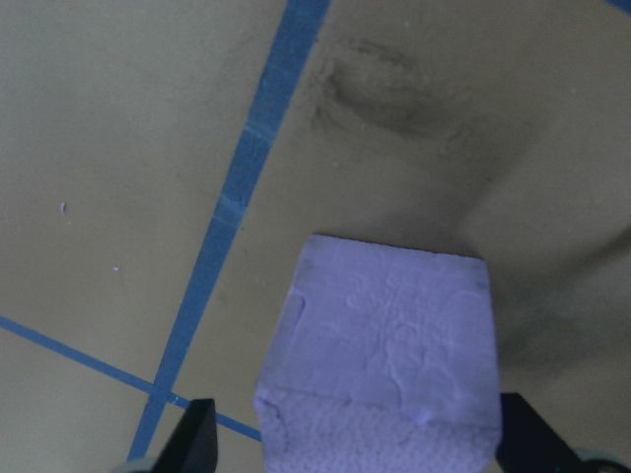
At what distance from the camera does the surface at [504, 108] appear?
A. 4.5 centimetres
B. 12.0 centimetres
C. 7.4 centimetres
B
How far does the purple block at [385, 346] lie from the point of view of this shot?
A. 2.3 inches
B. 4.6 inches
B
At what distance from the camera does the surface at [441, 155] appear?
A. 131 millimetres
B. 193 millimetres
A
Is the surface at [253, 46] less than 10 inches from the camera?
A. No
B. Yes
B
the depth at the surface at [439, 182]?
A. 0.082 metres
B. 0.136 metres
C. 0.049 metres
B
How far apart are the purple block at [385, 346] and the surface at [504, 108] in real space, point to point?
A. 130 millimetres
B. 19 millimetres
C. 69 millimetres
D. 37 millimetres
C
